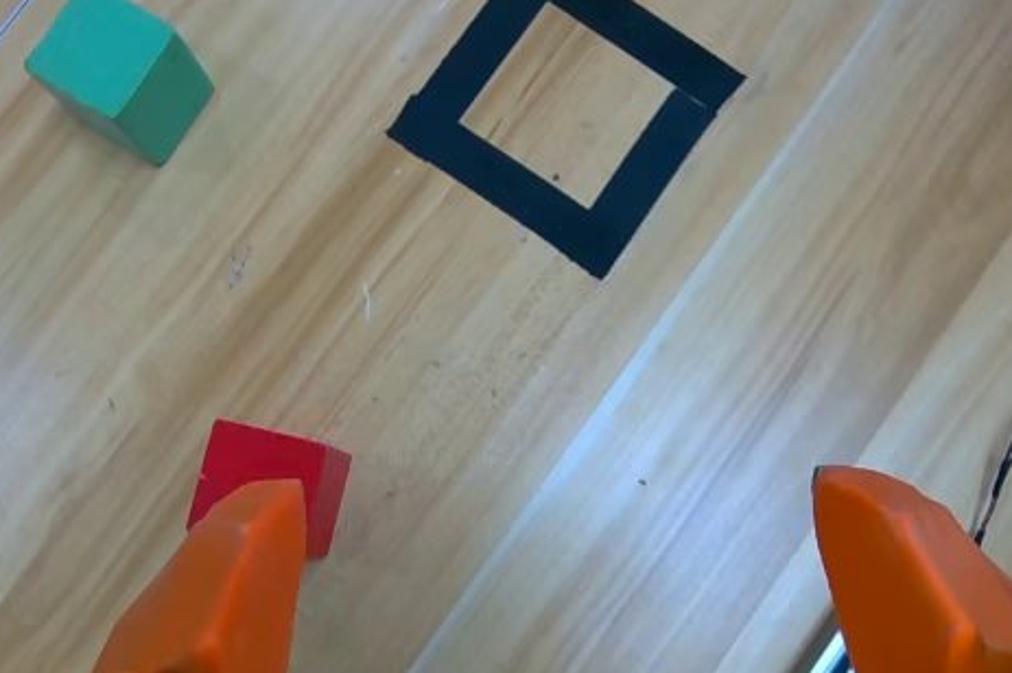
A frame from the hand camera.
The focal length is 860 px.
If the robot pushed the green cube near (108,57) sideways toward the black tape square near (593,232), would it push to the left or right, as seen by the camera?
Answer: Right
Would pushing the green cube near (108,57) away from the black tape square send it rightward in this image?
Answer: No
